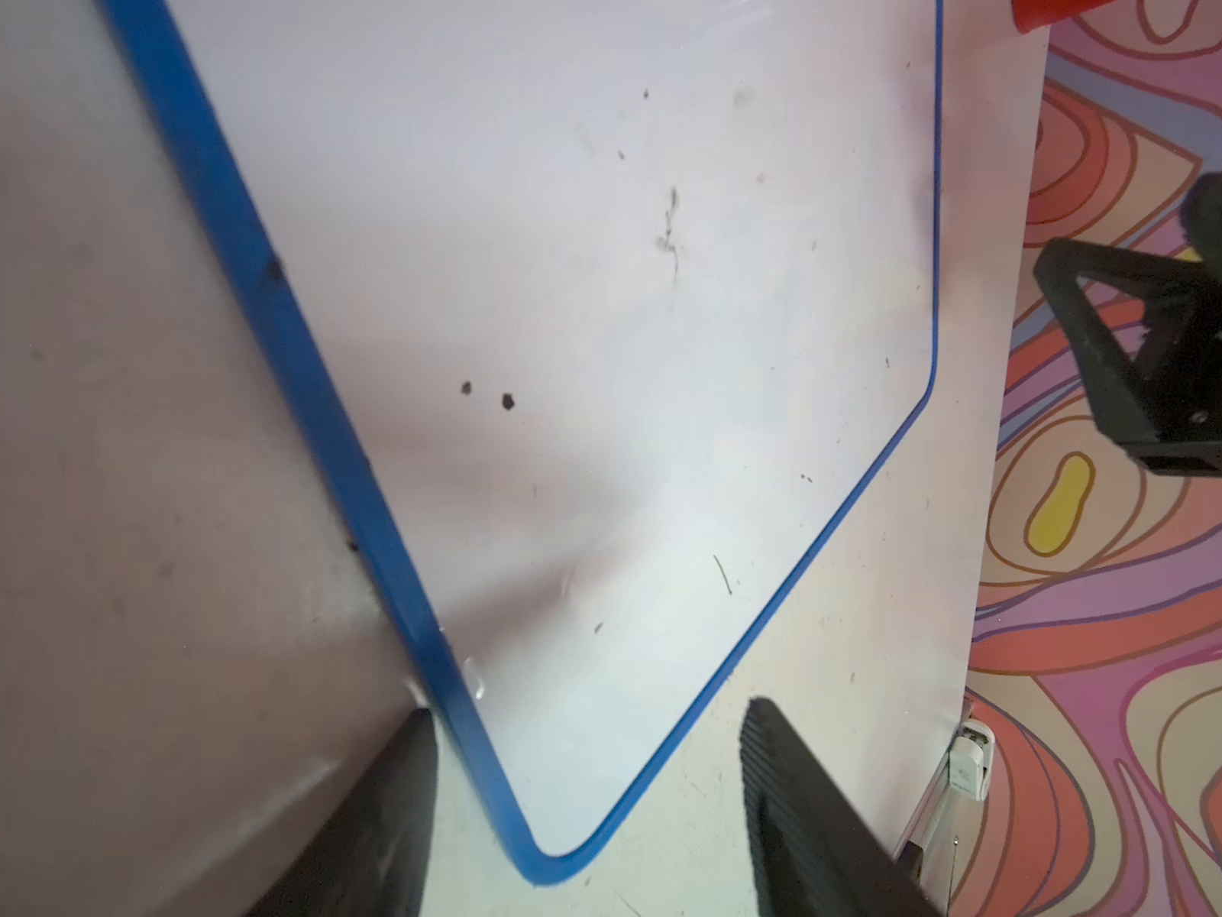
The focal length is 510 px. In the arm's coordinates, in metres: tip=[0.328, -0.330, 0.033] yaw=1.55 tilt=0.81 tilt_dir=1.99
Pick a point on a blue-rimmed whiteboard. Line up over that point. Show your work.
Blue-rimmed whiteboard: at (585, 224)
Going straight down, the gripper lands at: (503, 692)
Gap right in the image: about 0.019 m
Gap up in the image: about 0.091 m
Image right, in the arm's axes = (cos(yaw), sin(yaw)) = (cos(1.55), sin(1.55)) = (0.021, 1.000)
Image up, in the arm's axes = (-sin(yaw), cos(yaw)) = (-1.000, 0.021)
Move = gap right * image right + gap up * image up = 0.019 * (0.021, 1.000) + 0.091 * (-1.000, 0.021) = (-0.091, 0.021) m
Target = tip + move = (0.328, -0.330) + (-0.091, 0.021) = (0.237, -0.309) m
Length of the move = sqrt((-0.091)^2 + 0.021^2) = 0.093 m
Lined up before the move (within 0.02 m)? 0.093 >= 0.02, so no
